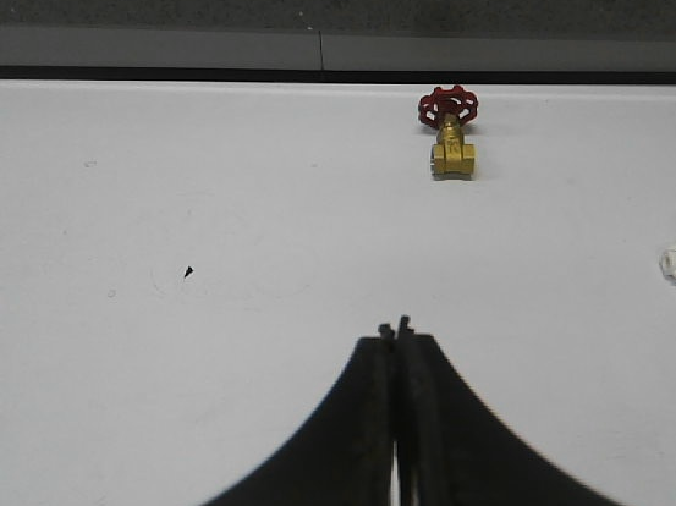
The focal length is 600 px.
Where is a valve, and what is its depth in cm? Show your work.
Pixel: (444, 109)
Opposite edges: (448, 89), (448, 177)
Size in the image = 177 − 89 = 88 px
True size ≈ 7.2 cm
Depth = focal length × true size / size in the image = 600 × 7.2 / 88 = 49.1 cm
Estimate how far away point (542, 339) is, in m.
0.395
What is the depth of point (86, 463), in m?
0.335
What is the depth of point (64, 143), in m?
0.507
